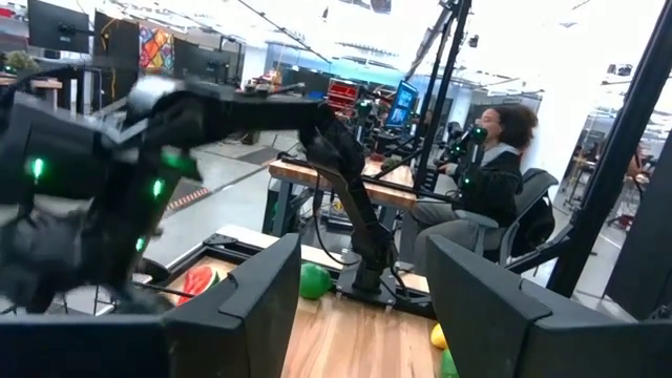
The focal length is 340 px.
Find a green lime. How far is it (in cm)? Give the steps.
Location: (316, 279)
Edges: (315, 265), (315, 298)
Span in the image = 298 − 265 = 33 px
Actual span ≈ 6.7 cm
Distance from the camera = focal length × actual span ÷ span in the image = 340 × 6.7 ÷ 33 = 69.0 cm
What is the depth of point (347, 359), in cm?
55.5
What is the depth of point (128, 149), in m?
0.283
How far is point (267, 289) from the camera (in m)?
0.068
